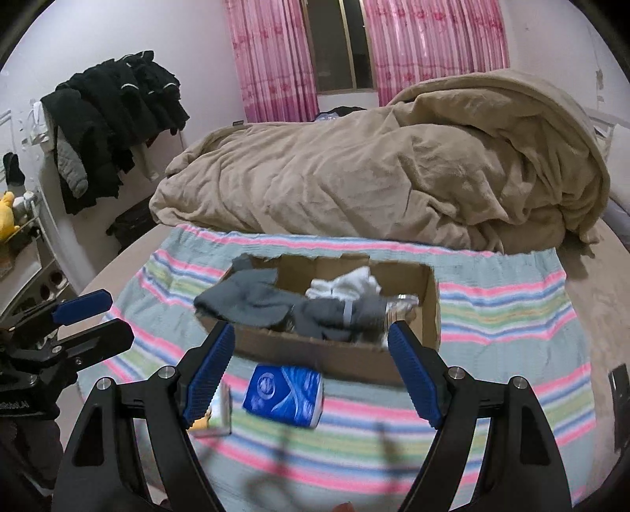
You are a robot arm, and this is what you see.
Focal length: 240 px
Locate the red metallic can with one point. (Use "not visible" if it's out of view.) not visible
camera to the point at (x=492, y=353) distance pls
Give it in centimeters. Number only. 21.1
So how far away from us is the point at (x=449, y=337) in this picture, in centimeters? Number only. 24.7
Give a pixel on a striped cloth, and its distance along the optical axis in centimeters. (Use "not visible" if it's out of view.) (x=512, y=307), 25.6 cm
Where in the image do you see the blue tissue pack, and how far from the camera (in centimeters)? (Use "not visible" if it's out of view.) (x=284, y=396), 20.5 cm
